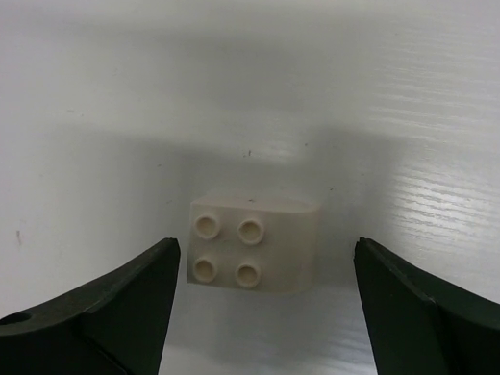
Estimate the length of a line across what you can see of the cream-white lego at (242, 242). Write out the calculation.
Physical span: about 4.8 cm
Endpoints: (189, 239), (314, 248)
Span in pixels = sqrt((314 - 189)^2 + (248 - 239)^2) = 125 px
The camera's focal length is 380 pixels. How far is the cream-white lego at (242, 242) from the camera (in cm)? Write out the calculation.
Depth = focal length * physical span / span in pixels = 380 * 4.8 / 125 = 14.6 cm
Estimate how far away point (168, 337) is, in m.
0.166
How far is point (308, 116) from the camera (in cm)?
14.8
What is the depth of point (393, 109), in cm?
14.4
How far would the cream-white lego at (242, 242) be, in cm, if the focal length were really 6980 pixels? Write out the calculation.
Depth = focal length * physical span / span in pixels = 6980 * 4.8 / 125 = 268.0 cm
